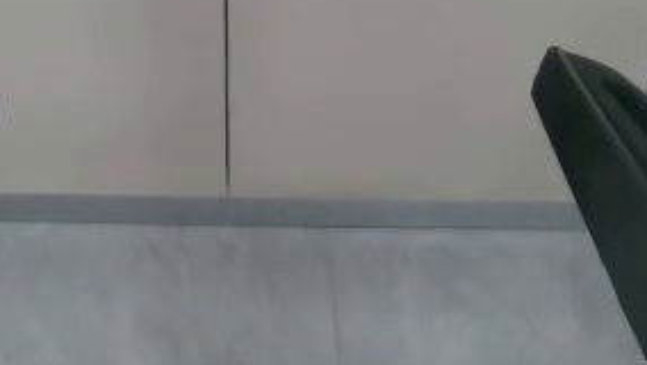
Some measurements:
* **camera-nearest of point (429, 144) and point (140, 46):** point (140, 46)
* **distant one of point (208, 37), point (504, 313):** point (504, 313)
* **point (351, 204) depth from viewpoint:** 94 centimetres
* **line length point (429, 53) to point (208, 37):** 21 centimetres
